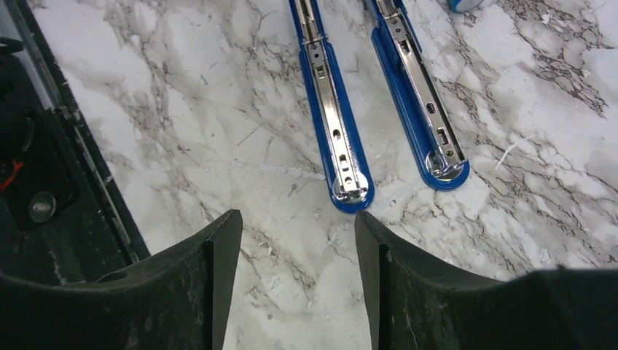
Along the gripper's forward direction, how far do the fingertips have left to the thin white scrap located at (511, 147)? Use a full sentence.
To be level with the thin white scrap located at (511, 147), the gripper must still advance 9.5 centimetres.
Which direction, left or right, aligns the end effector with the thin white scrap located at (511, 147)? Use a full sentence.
With the gripper as reference, the thin white scrap located at (511, 147) sits to the right.
